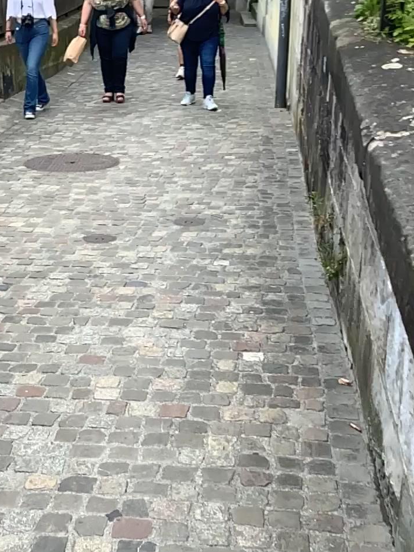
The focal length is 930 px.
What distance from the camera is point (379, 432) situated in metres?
2.90

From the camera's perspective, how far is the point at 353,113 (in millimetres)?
3050

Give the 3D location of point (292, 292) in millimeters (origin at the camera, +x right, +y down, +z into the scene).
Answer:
(377, 76, 4201)

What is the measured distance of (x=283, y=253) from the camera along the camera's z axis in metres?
4.76

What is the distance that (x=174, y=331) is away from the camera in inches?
148

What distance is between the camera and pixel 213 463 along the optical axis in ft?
9.07

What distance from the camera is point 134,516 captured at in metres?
2.49

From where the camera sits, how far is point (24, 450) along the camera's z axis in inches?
111

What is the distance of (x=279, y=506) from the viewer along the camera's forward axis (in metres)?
2.55

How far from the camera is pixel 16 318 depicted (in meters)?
3.87

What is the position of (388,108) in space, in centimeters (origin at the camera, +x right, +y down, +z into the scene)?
(55, -51, 293)
